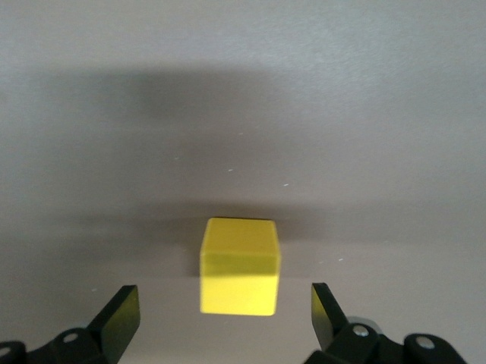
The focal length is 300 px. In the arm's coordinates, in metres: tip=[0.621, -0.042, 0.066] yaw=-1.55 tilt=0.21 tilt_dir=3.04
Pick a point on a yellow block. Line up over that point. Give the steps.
Yellow block: at (240, 252)
Where the gripper would land: (228, 262)
Gap right in the image ≈ 0.007 m
Gap up in the image ≈ 0.006 m
Image right, in the arm's axes = (cos(yaw), sin(yaw)) = (cos(-1.55), sin(-1.55)) = (0.021, -1.000)
Image up, in the arm's axes = (-sin(yaw), cos(yaw)) = (1.000, 0.021)
Move = gap right · image right + gap up · image up = 0.007 · (0.021, -1.000) + 0.006 · (1.000, 0.021) = (0.006, -0.007) m
Goal = tip + move = (0.621, -0.042) + (0.006, -0.007) = (0.627, -0.049) m
Distance to move = √(0.006² + (-0.007)²) = 0.009 m
Lined up before moving (within 0.02 m)? 0.009 < 0.02, so yes
